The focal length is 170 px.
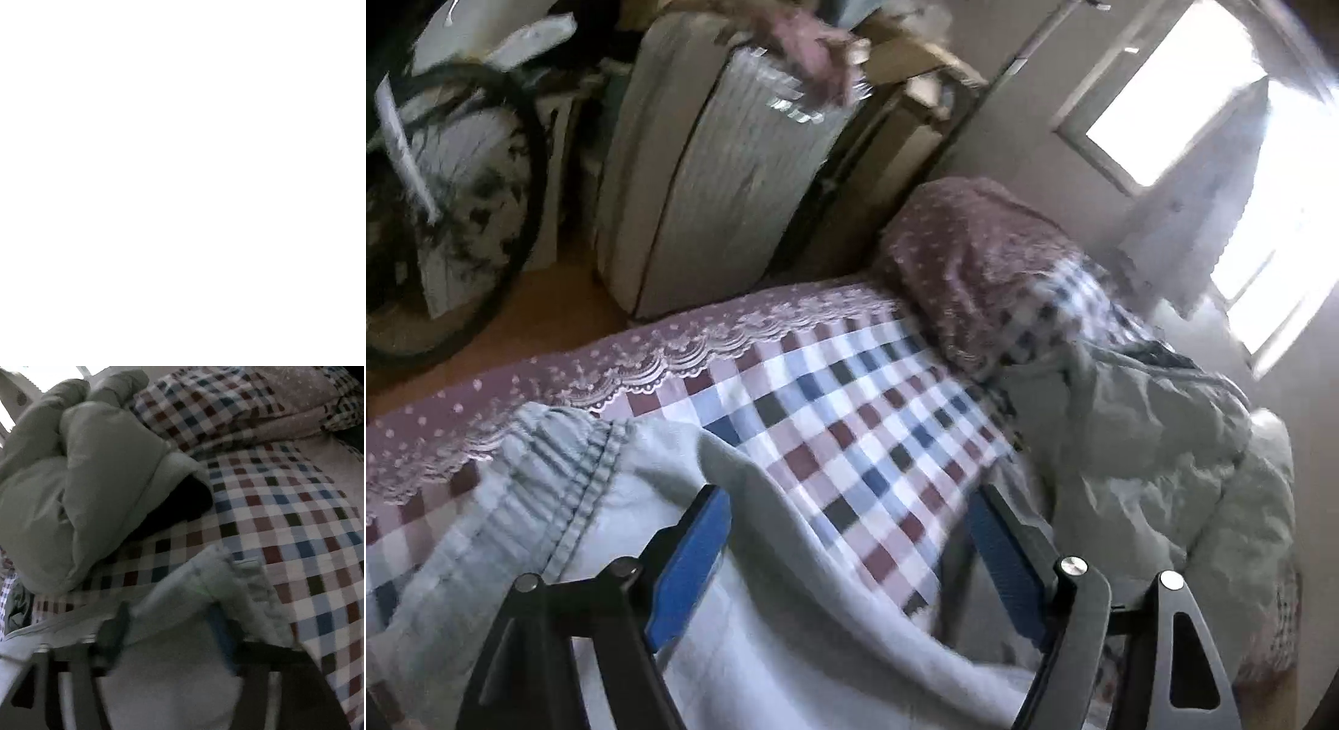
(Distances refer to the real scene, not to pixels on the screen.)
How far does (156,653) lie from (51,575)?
153 millimetres

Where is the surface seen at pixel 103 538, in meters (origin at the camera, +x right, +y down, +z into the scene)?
(-0.085, -0.011, 0.173)

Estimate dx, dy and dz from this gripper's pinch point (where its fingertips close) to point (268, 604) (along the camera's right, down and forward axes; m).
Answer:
(0.089, 0.005, 0.013)

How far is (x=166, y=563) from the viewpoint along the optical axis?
236mm

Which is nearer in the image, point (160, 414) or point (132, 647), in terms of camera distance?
point (132, 647)

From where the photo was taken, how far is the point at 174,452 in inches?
8.76

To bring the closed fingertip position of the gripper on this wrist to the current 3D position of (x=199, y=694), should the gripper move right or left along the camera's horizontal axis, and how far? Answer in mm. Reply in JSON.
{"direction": "right", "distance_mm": 26}

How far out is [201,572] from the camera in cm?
14.1

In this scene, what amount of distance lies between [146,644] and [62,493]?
0.18m

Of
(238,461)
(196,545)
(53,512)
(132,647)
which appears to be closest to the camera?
(53,512)

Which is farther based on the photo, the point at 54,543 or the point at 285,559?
the point at 285,559

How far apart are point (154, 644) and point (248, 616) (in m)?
0.10

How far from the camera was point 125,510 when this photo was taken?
0.18 m

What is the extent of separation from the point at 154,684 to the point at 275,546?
0.21m

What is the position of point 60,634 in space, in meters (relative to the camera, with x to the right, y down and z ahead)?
(-0.216, 0.152, 0.223)

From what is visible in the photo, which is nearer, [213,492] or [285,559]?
[285,559]

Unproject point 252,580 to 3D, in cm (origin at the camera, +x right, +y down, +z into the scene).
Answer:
(6.7, 2.9, 15.0)

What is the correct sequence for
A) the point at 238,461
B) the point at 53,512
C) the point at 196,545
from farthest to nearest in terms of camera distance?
the point at 238,461
the point at 196,545
the point at 53,512

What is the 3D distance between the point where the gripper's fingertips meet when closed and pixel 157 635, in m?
0.06

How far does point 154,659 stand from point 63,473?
0.23 meters

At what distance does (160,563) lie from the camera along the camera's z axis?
238 millimetres

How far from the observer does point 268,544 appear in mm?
200

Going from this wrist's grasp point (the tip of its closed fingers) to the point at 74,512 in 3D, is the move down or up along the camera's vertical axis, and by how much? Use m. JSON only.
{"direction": "up", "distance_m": 0.081}

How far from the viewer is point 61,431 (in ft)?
0.55

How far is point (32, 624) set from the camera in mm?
274

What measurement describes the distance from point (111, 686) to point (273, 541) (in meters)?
0.28

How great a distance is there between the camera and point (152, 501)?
212mm
